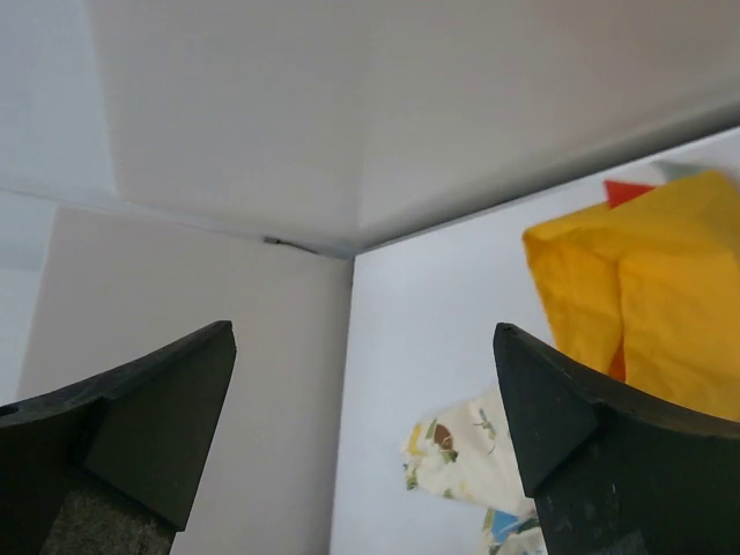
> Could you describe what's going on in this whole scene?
Two dark gripper jaws reach in from the left and right edges over a plain white surface bordered by pale walls. On the right lies a bundle of bright yellow fabric with a bit of red showing behind it, and near the right jaw is a cream fabric with a colourful printed pattern.
> Which is the more distant of the point at (463, 451) and the point at (648, 278)? Reply in plain English.
Comparing the point at (648, 278) and the point at (463, 451), the more distant object is the point at (463, 451).
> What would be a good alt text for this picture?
A dark two-jawed gripper hovers over a white surface with yellow and patterned cream fabrics lying on it.
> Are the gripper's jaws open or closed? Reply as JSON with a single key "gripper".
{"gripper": "open"}
